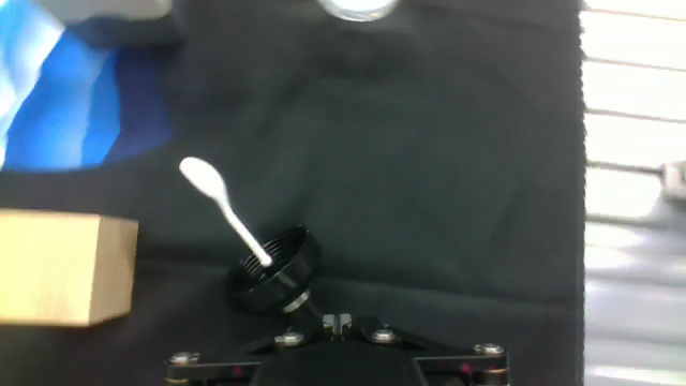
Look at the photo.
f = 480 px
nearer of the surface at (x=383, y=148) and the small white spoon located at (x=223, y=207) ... The small white spoon located at (x=223, y=207).
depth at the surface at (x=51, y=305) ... 26.7 cm.
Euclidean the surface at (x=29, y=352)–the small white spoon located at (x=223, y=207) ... 16.9 cm.
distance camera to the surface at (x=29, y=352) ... 31.8 cm.
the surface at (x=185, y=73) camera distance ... 34.8 cm.
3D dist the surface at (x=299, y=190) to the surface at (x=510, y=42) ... 19.5 cm.
